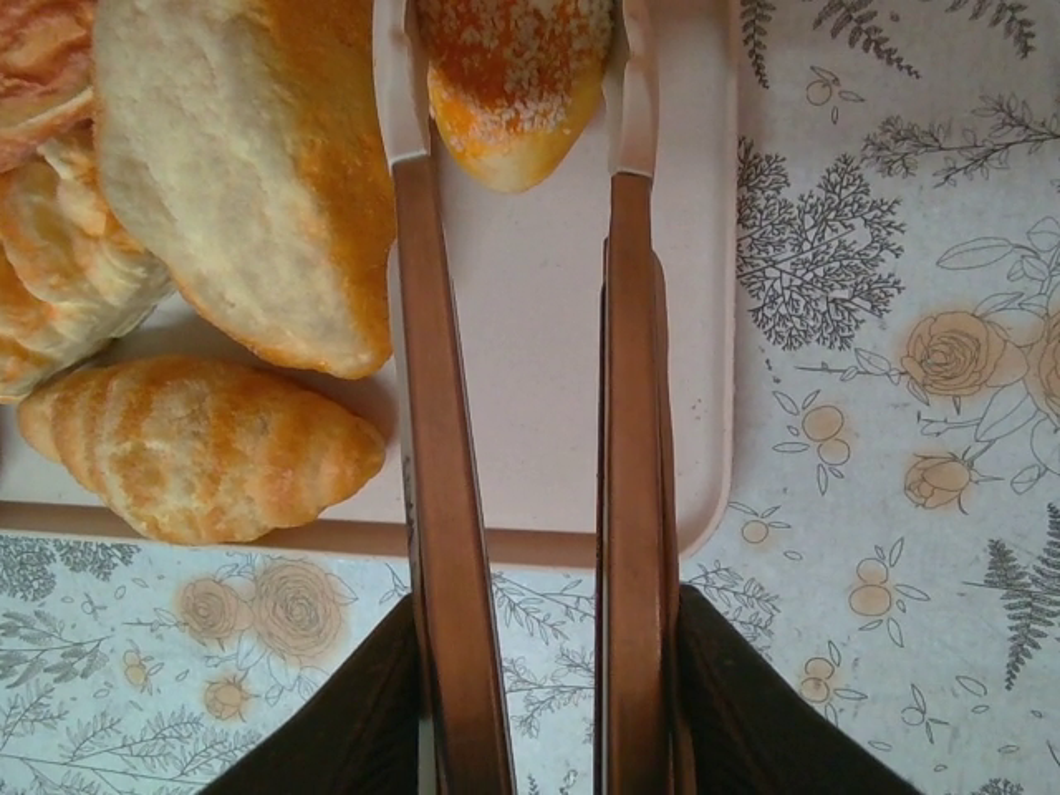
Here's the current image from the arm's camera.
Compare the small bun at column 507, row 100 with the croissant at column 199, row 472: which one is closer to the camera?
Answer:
the small bun
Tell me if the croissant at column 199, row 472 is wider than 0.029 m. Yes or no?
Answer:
yes
